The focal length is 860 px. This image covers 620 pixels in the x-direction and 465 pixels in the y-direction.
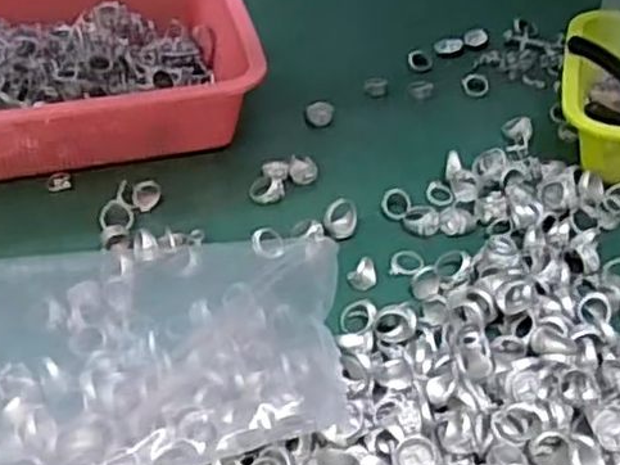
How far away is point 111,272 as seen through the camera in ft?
1.952

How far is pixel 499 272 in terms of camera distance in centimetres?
58.9

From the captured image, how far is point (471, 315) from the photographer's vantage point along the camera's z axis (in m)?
0.564

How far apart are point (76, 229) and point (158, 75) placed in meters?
0.142

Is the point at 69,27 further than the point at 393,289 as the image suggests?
Yes

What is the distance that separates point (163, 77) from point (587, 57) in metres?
0.358

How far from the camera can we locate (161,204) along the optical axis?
67.5 cm

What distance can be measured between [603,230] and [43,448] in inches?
16.98

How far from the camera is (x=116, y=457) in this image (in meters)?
0.473

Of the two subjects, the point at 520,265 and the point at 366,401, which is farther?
the point at 520,265

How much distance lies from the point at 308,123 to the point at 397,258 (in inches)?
7.43

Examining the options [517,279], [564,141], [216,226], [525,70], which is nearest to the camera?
[517,279]

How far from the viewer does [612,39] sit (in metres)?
0.770

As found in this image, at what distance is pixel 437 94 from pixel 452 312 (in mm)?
291

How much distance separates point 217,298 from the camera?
576mm

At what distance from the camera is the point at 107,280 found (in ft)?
1.937

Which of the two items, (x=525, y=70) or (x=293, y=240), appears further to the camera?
(x=525, y=70)

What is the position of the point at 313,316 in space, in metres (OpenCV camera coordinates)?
(0.002, 0.051, 0.524)

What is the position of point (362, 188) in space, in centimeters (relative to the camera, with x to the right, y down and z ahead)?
(4.2, -3.6, 69.2)

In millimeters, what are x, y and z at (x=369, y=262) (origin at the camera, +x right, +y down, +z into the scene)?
(42, 21, 608)

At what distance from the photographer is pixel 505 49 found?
33.73 inches

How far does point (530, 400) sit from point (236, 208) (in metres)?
0.280

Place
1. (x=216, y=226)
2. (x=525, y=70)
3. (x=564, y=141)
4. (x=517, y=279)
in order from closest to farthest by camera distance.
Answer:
1. (x=517, y=279)
2. (x=216, y=226)
3. (x=564, y=141)
4. (x=525, y=70)
